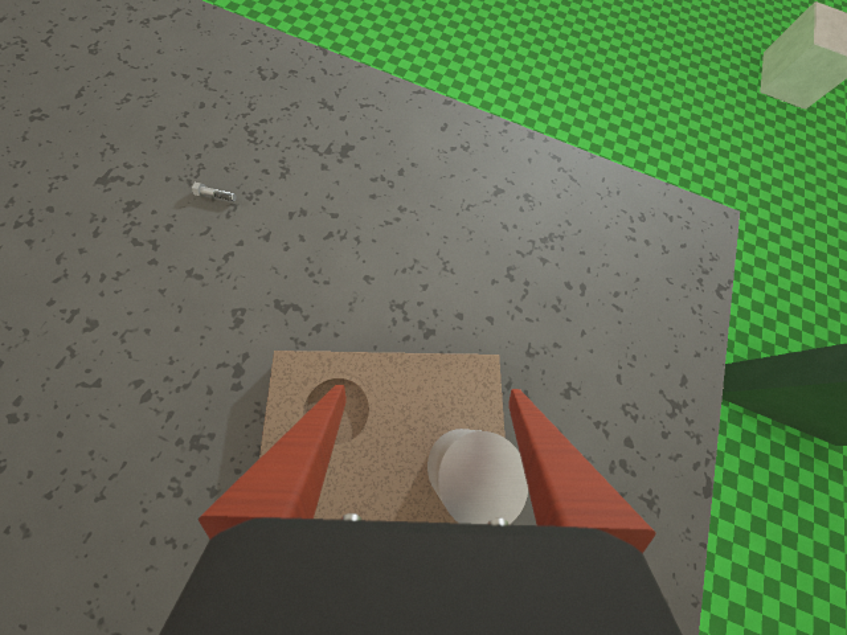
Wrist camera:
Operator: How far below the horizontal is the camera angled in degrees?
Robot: 72°.
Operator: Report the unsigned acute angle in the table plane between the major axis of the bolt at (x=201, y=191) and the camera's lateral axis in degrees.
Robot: 12°.
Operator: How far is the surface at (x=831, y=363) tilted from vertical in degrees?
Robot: 0°.
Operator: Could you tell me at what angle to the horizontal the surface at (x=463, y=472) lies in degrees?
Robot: 0°.
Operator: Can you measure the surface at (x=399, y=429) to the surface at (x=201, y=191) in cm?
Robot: 23.1 centimetres.
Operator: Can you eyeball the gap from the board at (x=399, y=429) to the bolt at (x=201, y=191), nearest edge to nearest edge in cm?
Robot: 12.9 centimetres.
